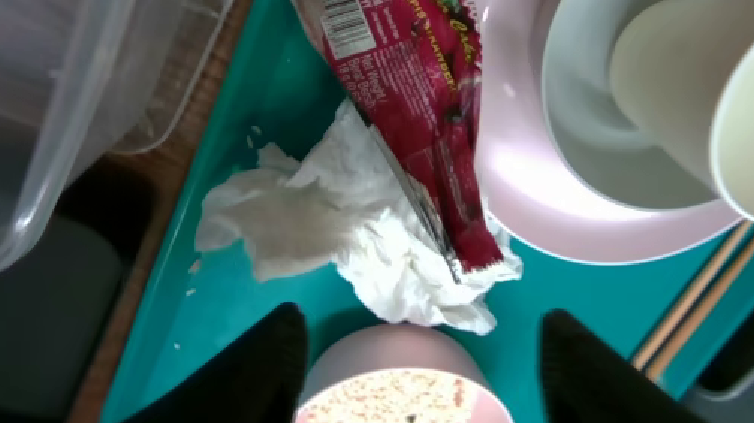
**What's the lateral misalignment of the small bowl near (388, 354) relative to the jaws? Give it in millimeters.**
Left by 17 millimeters.

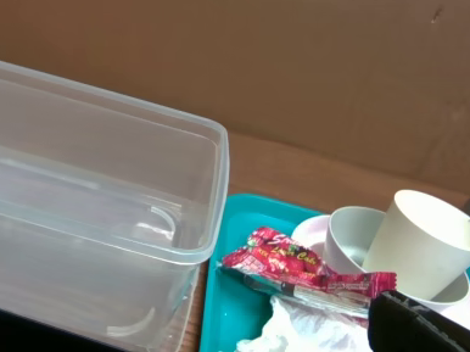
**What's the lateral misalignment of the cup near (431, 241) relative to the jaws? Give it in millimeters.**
Right by 188 millimeters.

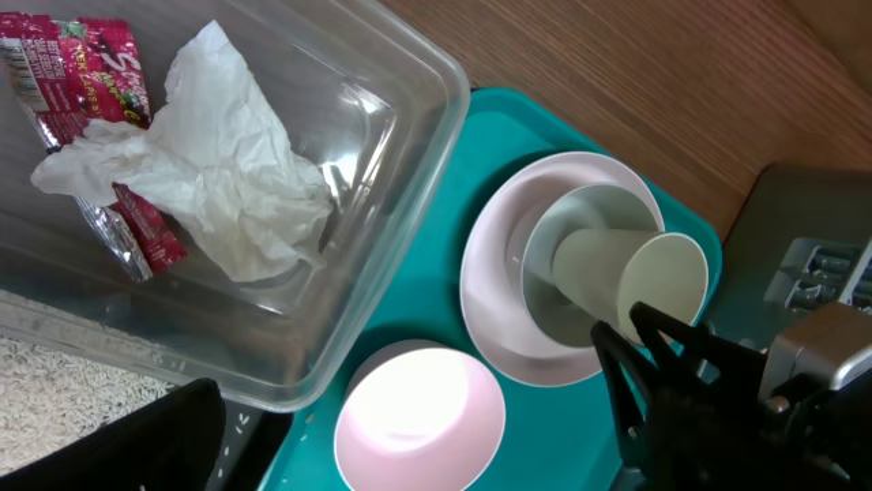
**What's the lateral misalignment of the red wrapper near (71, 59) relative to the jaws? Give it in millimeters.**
Left by 183 millimeters.

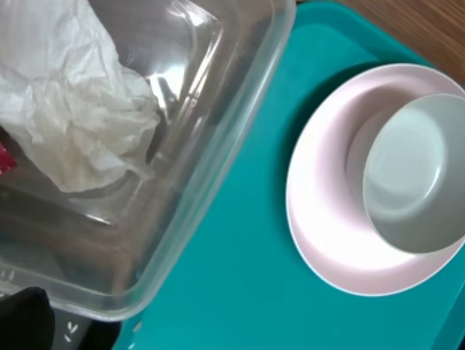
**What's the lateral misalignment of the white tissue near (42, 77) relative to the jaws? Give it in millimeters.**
Left by 122 millimeters.

